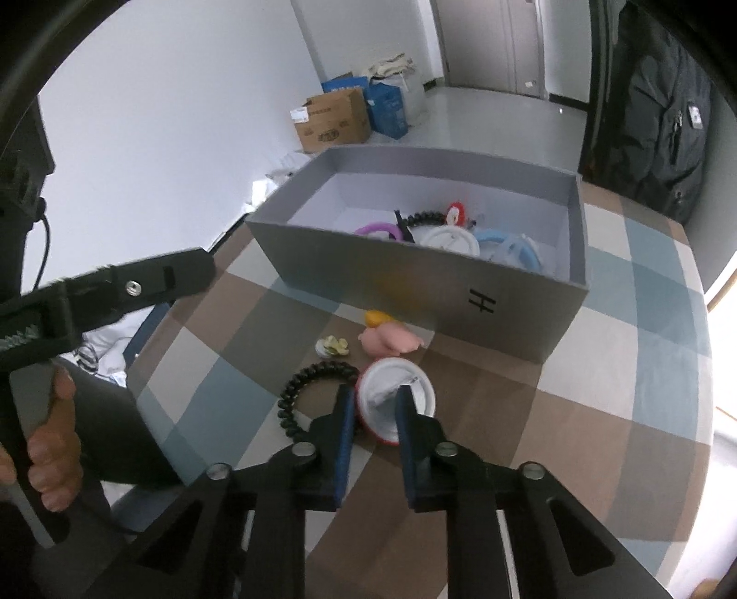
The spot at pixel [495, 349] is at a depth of 5.6 inches.
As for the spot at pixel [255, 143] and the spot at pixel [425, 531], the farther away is the spot at pixel [255, 143].
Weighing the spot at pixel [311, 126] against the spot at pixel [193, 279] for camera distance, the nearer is the spot at pixel [193, 279].
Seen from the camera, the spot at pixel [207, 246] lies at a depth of 35.7 inches.
